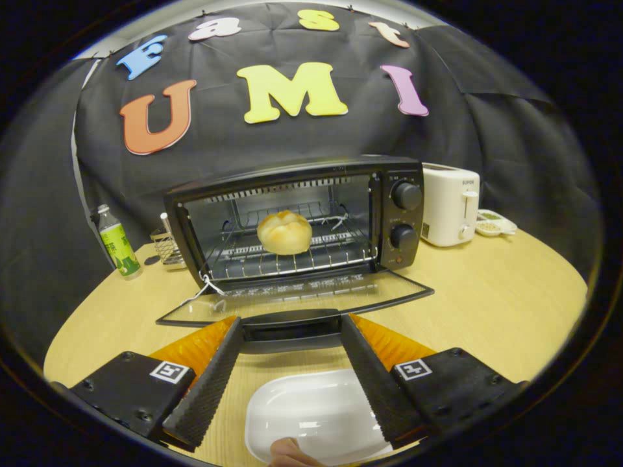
What depth does the camera see the spot at pixel (324, 257) at? Report lengths in m. No need to be exact. Reply in plain English. The distance from the camera to the spot at pixel (324, 257) is 0.32 m.
Which of the two, the spot at pixel (270, 178) or the green bottle at (119, 243), is further from the camera? Reply in plain English. Checking the spot at pixel (270, 178) against the green bottle at (119, 243), the farther from the camera turns out to be the green bottle at (119, 243).
Is the camera closer to the black toaster oven at (390, 194) than to the white toaster at (450, 204)? Reply YES or NO. YES
How far from the camera would you say the spot at pixel (416, 138) is? Report lengths in m. No need to be exact. Reply in plain English. The distance between the camera and the spot at pixel (416, 138) comes out to 0.66 m.
Could you check which is nearer to the camera, the spot at pixel (178, 262) or the spot at pixel (330, 96)? Reply in plain English. The nearer to the camera, of the spot at pixel (178, 262) and the spot at pixel (330, 96), is the spot at pixel (178, 262).
What distance is the spot at pixel (423, 137) from the camera at? Report lengths in m. No need to be exact. Reply in plain English. Seen from the camera, the spot at pixel (423, 137) lies at a depth of 0.66 m.
The spot at pixel (289, 158): more than 0.4 m from the lens or not? Reply YES or NO. YES
Work out how far the green bottle at (119, 243) is from the black toaster oven at (390, 194). Report lengths in m. No need to be exact. Reply in plain English. The real-world distance between the green bottle at (119, 243) and the black toaster oven at (390, 194) is approximately 0.54 m.
